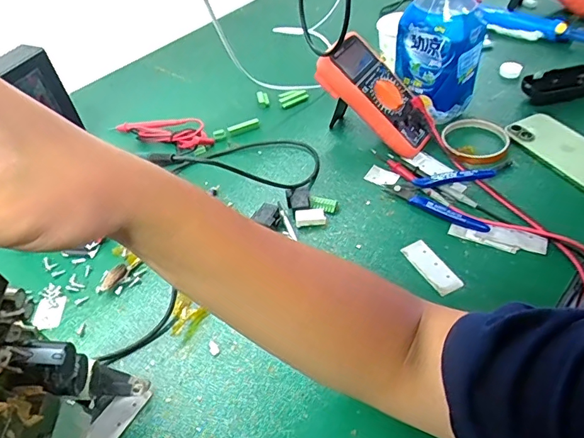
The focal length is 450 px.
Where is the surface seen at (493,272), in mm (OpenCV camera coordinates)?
(203, 54, 454)

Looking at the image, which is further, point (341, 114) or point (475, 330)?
point (341, 114)

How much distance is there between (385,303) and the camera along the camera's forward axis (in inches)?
12.71

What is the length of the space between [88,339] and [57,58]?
37.8 centimetres

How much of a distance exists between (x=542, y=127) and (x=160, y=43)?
1.650 ft

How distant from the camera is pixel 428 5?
60.9 centimetres

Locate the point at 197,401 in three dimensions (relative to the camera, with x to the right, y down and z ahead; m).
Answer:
(-0.083, 0.160, 0.395)

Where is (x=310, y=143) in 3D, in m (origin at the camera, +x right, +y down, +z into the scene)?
(0.026, -0.105, 0.627)

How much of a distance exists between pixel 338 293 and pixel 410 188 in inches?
10.99

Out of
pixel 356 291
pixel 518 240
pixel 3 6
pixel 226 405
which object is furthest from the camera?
pixel 3 6

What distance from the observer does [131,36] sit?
0.558 meters

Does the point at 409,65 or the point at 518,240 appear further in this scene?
the point at 409,65

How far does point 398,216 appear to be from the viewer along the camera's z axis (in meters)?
0.522

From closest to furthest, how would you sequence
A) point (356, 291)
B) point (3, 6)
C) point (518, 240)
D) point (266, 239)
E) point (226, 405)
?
point (266, 239)
point (356, 291)
point (226, 405)
point (518, 240)
point (3, 6)

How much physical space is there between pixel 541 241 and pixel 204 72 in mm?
588

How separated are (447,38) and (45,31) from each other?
1.640 feet

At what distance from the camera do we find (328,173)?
58.3 cm

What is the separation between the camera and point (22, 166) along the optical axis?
16.9 cm

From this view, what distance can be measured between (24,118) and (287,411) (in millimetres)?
305

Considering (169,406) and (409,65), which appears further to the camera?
(409,65)

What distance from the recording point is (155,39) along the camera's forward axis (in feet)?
1.807

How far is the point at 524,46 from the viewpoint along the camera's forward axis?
78.8 centimetres

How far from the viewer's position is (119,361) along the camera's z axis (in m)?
0.428
